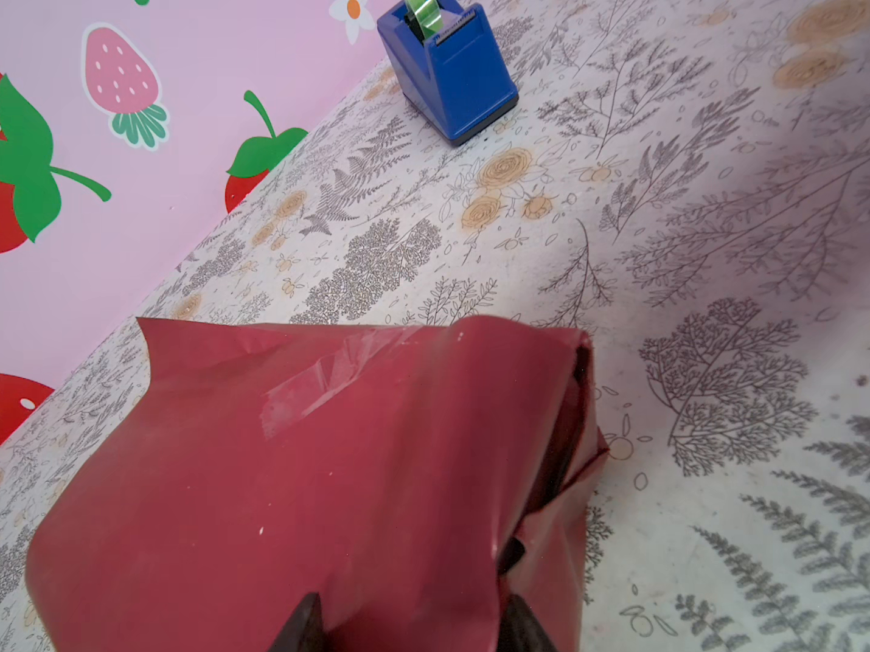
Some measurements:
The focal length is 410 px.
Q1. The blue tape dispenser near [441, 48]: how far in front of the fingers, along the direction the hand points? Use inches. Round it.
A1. Still 12in.

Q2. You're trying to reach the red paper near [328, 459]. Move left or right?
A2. I'd say left.

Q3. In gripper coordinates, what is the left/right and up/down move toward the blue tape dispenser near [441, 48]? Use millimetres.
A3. You'd move 24mm to the right and 156mm up.

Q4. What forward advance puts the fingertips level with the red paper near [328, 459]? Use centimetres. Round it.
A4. Roughly 4cm ahead of the tips.

